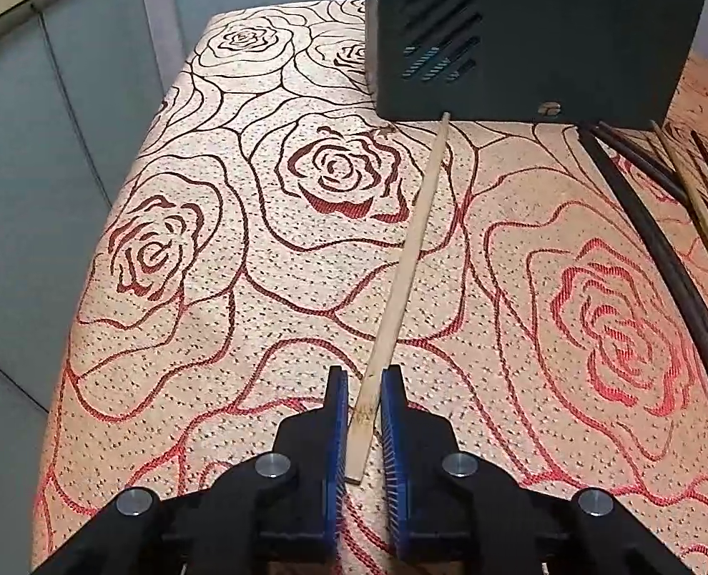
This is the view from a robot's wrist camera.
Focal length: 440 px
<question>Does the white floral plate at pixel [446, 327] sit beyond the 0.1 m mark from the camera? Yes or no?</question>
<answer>Not in frame.</answer>
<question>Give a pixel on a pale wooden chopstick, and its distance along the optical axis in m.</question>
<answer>[406, 268], 0.162 m</answer>
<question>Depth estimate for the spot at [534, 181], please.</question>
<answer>0.198 m.</answer>
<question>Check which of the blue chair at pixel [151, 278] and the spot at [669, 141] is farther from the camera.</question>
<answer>Blue chair not found.</answer>
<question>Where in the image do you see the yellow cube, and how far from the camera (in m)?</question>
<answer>Not visible.</answer>
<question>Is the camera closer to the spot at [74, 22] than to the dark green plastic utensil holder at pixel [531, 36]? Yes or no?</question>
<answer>No.</answer>
